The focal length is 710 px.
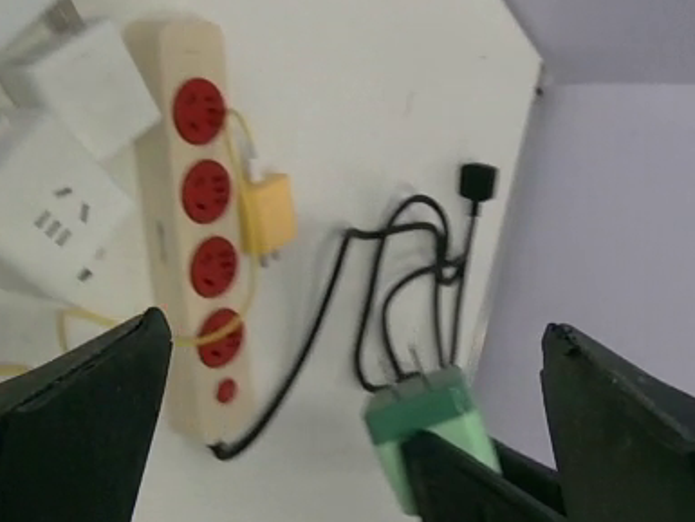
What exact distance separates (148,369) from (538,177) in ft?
2.608

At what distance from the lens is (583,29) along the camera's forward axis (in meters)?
0.743

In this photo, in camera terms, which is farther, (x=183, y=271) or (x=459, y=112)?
(x=459, y=112)

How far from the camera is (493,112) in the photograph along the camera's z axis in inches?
29.20

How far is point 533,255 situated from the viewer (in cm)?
85.4

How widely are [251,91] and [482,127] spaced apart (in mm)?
337

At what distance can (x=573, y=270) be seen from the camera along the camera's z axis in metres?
0.822

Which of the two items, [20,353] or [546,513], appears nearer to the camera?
[546,513]

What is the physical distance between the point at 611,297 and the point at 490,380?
0.174 metres

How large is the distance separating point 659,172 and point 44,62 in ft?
2.242

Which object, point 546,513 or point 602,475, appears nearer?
point 602,475

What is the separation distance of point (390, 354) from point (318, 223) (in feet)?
0.537

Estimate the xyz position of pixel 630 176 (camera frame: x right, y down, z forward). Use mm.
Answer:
(332, -99, 808)

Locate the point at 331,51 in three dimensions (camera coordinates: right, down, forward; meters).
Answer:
(-0.012, -0.154, 0.517)

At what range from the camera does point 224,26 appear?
434mm

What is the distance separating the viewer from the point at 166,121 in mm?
377

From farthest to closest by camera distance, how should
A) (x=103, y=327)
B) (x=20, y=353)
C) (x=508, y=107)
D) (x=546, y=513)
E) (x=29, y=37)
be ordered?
(x=508, y=107) > (x=103, y=327) > (x=20, y=353) > (x=29, y=37) > (x=546, y=513)

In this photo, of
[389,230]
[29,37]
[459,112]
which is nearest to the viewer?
[29,37]

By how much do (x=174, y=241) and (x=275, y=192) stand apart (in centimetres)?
8.1

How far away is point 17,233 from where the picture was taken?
29.1 centimetres

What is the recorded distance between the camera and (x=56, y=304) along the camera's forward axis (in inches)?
14.73

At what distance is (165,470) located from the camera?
0.452 m

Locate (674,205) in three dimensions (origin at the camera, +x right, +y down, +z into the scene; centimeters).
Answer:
(36.7, -6.3, 77.3)
